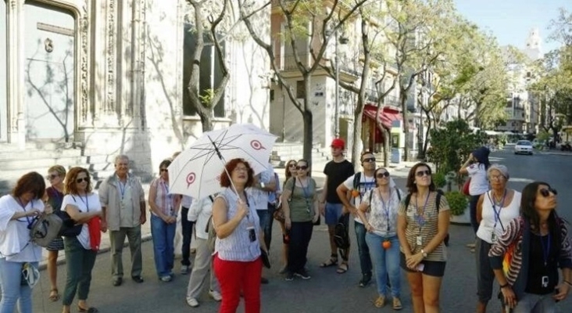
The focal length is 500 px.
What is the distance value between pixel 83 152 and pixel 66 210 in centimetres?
1069

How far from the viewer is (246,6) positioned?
17.7 m

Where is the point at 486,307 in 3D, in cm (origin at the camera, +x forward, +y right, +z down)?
(539, 218, 164)

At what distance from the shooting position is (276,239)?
945cm

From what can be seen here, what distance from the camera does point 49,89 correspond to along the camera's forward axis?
14.9 metres

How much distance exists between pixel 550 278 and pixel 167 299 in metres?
4.17

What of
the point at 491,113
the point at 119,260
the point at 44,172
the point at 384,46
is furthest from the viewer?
the point at 491,113

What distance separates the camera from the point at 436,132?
12922mm

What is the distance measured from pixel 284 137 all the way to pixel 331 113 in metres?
3.29

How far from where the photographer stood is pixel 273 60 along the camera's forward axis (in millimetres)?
14500

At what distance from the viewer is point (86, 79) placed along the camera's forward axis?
15.6 metres

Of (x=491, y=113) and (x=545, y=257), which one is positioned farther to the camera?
(x=491, y=113)

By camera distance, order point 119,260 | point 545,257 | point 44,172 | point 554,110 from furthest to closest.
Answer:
point 554,110 → point 44,172 → point 119,260 → point 545,257

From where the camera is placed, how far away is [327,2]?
27250mm

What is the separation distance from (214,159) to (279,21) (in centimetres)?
2618

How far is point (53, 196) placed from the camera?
5828 mm

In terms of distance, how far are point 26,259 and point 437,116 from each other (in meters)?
35.9

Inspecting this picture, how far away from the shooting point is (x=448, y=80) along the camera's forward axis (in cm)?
3312

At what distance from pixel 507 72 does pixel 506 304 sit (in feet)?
134

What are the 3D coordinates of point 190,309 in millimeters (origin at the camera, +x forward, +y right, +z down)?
(5582, -1079, 1722)

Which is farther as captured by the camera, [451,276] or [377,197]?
[451,276]

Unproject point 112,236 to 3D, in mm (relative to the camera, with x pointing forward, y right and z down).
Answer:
(6426, -2246, 1039)

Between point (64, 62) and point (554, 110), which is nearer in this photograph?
point (64, 62)
